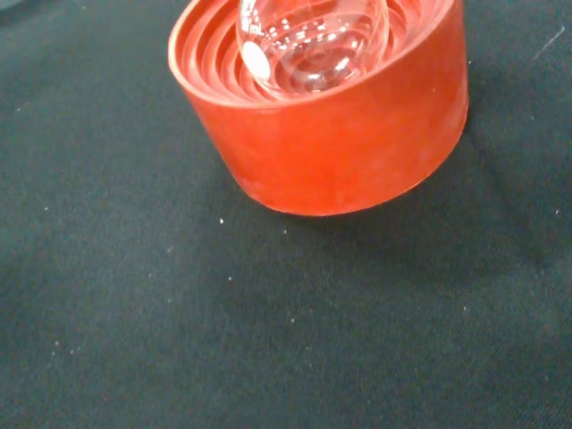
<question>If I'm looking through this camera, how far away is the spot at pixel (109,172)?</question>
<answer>23.0 cm</answer>
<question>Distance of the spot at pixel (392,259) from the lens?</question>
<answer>16.3 cm</answer>
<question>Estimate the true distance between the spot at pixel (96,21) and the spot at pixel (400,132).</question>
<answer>23.5 cm</answer>
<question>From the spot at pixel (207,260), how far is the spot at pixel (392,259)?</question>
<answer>6.2 cm</answer>
